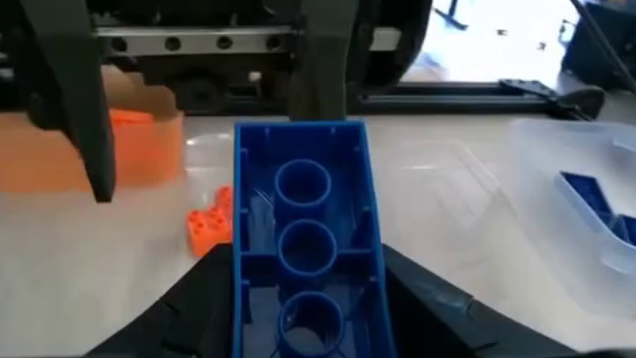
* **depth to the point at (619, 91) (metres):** 2.975
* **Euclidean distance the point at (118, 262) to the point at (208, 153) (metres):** 0.179
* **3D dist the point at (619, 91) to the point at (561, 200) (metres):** 3.177
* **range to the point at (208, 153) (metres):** 0.467
